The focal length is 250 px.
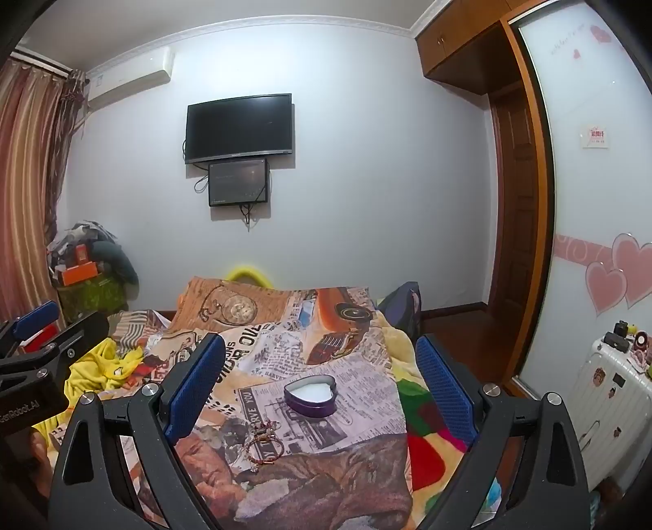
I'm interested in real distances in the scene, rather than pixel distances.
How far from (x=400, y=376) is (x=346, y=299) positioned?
1.706 feet

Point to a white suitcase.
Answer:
(611, 400)

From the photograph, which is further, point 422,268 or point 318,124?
point 422,268

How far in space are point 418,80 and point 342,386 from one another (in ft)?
7.093

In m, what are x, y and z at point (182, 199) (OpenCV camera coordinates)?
(-0.938, -0.489, 1.522)

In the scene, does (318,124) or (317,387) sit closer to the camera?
(317,387)

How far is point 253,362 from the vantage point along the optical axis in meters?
0.544

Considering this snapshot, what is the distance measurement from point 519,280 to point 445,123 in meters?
1.391

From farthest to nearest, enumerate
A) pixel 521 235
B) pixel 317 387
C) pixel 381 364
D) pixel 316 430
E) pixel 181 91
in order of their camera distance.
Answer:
pixel 521 235 > pixel 181 91 > pixel 381 364 > pixel 317 387 > pixel 316 430

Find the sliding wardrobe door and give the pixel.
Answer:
(591, 204)

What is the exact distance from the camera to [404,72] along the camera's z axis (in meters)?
1.454

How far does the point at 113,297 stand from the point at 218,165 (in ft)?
4.003

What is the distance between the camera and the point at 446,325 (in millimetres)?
1877

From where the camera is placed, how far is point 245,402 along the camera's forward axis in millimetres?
421

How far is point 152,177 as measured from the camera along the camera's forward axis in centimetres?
144.6

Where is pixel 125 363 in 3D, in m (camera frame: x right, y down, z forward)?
(-0.592, 0.290, 0.565)

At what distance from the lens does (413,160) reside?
164.1 centimetres

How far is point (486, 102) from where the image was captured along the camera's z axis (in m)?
1.501

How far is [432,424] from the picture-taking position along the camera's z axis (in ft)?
1.109
